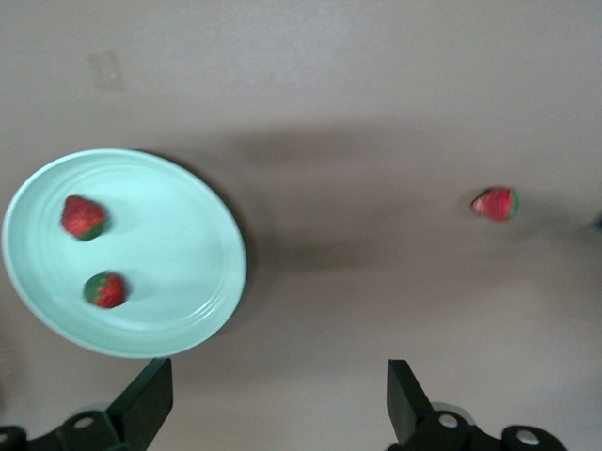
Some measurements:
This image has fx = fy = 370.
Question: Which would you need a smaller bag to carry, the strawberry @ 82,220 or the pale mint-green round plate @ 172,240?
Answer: the strawberry

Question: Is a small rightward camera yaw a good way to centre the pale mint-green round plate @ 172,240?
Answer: no

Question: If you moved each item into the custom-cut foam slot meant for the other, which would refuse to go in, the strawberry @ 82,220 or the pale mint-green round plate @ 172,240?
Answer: the pale mint-green round plate

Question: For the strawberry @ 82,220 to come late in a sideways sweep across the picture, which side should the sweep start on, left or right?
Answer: right

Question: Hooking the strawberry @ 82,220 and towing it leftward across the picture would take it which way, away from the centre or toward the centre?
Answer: away from the centre

